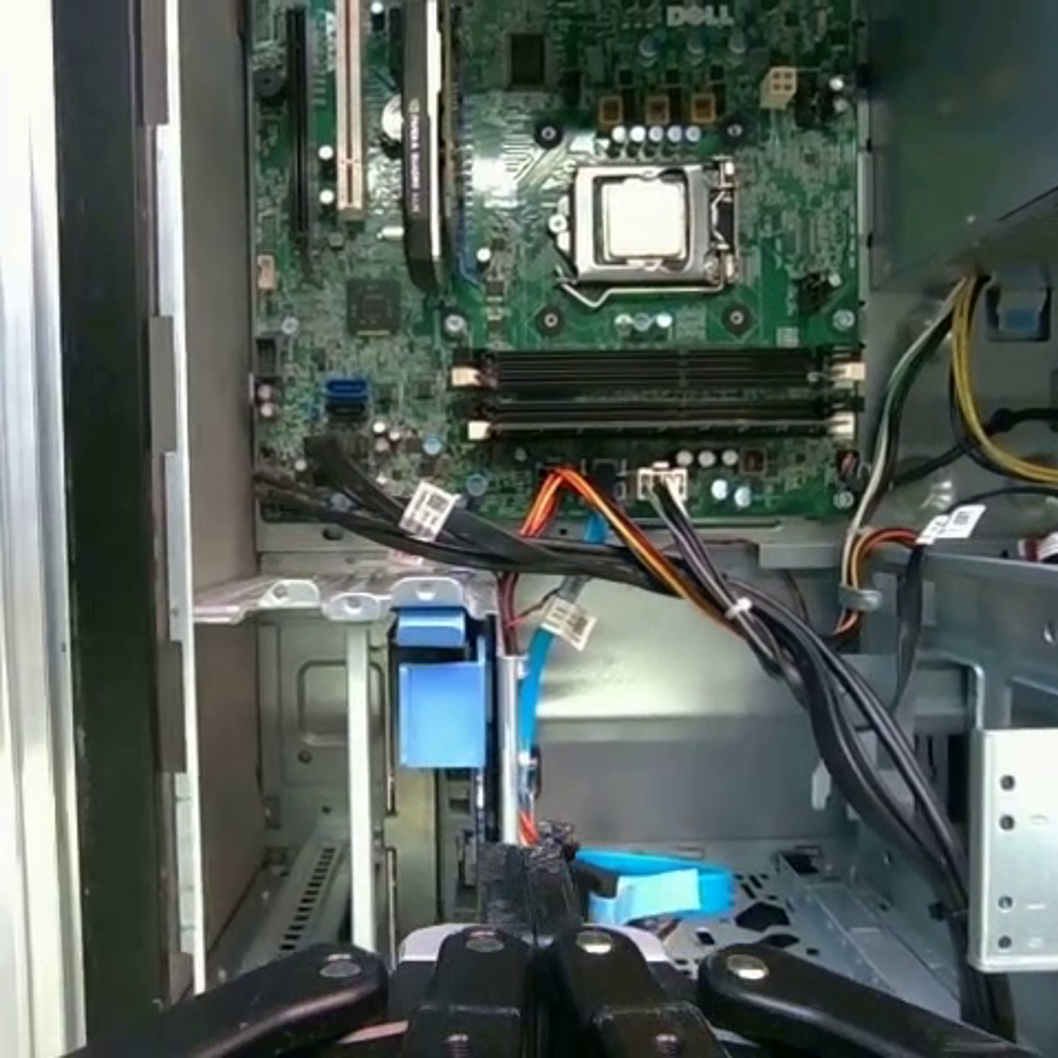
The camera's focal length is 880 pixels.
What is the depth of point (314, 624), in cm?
37.1
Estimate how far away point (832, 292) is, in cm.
35.0
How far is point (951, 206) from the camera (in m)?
0.30
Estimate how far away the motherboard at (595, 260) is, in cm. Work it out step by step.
Real span ≈ 24.3 cm
Opposite edges: (254, 260), (858, 260)
Apparent span = 858 - 254 = 604 px
Distance from the camera = focal length × real span / apparent span = 880 × 24.3 / 604 = 35.4 cm
